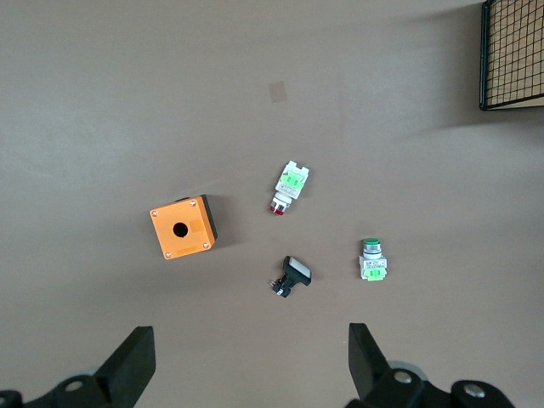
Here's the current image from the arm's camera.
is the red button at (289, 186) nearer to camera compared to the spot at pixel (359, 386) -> no
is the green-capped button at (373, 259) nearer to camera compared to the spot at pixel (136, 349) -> no
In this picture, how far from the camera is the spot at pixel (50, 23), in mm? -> 487 mm
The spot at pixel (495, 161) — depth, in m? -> 0.53 m
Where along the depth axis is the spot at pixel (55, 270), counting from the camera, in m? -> 0.55 m
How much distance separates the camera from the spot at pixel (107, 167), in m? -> 0.52 m
